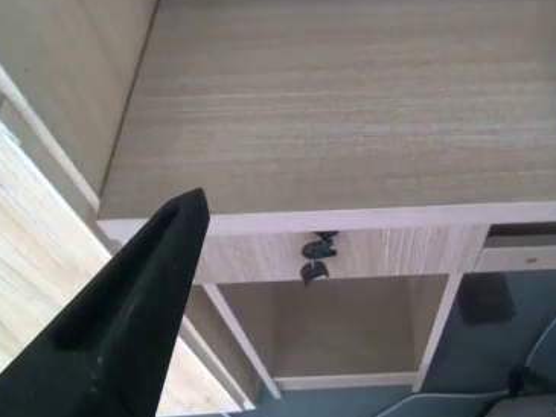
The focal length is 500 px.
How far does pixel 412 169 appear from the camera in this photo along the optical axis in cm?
39.7

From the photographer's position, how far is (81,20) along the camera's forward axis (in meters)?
0.411

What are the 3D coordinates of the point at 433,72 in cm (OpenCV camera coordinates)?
(14.7, -12.8, 45.9)

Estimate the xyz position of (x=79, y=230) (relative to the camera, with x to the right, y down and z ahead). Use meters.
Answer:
(-0.154, 0.018, 0.424)

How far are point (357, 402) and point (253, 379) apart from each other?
0.701 ft

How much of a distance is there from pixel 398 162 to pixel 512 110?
12.1cm

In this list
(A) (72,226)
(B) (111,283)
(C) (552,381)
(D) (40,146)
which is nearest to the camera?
(B) (111,283)

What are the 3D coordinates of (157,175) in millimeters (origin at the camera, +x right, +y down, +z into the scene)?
(-94, -26, 425)

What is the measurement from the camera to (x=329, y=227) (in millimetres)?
399

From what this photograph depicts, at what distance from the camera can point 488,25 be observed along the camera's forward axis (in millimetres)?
490

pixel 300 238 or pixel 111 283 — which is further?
pixel 300 238

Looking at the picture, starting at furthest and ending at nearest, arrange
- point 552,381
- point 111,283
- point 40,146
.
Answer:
point 552,381
point 40,146
point 111,283

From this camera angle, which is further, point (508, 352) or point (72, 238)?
point (508, 352)

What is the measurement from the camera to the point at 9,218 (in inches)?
16.13

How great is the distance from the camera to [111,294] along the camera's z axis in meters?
0.100

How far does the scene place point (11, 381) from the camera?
0.269 feet

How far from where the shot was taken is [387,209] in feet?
1.246

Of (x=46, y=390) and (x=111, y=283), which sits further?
(x=111, y=283)

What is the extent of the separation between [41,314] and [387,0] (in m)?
0.496

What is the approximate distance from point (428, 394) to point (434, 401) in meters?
0.016

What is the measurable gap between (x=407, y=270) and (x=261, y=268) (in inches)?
5.77

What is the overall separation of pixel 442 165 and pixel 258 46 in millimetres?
225

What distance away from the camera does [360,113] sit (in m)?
0.439
